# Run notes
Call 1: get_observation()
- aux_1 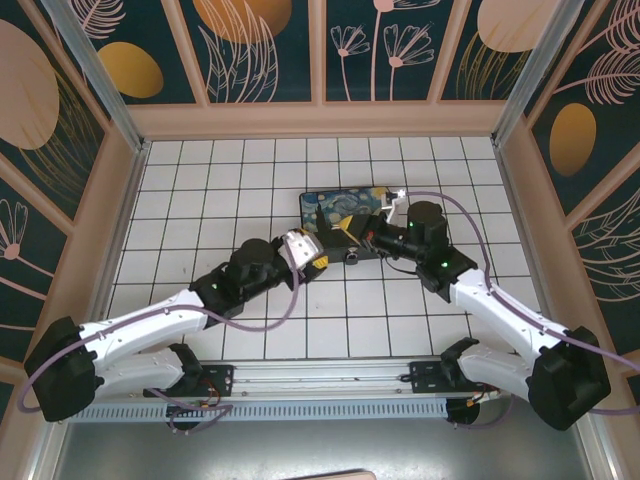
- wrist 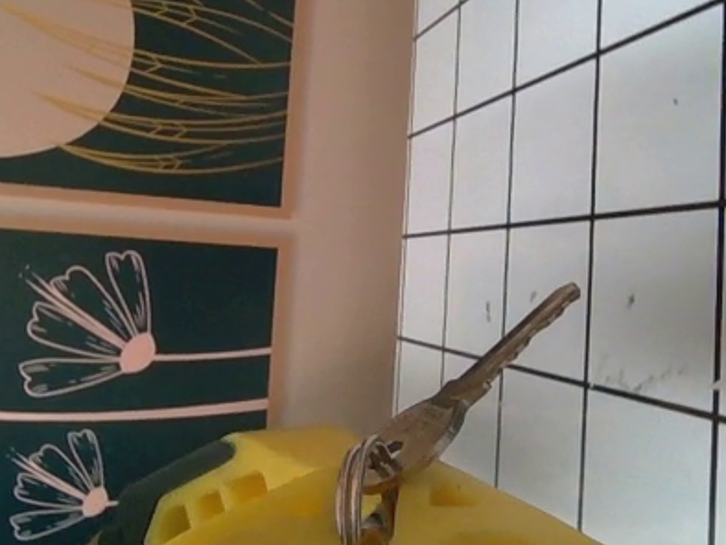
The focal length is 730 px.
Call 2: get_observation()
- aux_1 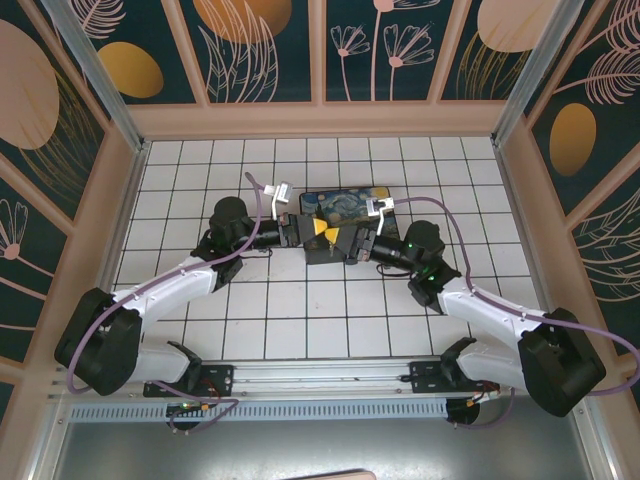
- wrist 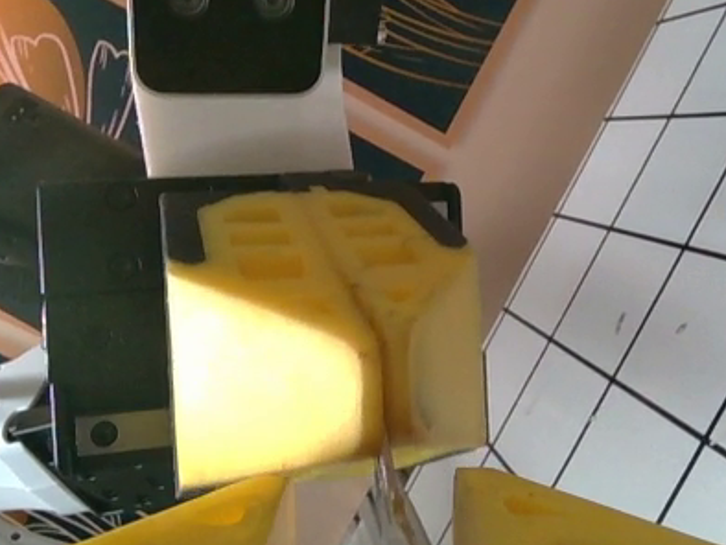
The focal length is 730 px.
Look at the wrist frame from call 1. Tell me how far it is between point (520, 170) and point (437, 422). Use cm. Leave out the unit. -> 44.8
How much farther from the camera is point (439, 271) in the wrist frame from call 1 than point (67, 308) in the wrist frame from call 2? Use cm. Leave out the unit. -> 48.8
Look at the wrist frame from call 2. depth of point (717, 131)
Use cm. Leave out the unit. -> 50.5
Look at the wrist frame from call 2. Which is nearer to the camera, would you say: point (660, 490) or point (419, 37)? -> point (660, 490)
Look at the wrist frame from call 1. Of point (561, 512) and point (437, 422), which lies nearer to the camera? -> point (437, 422)
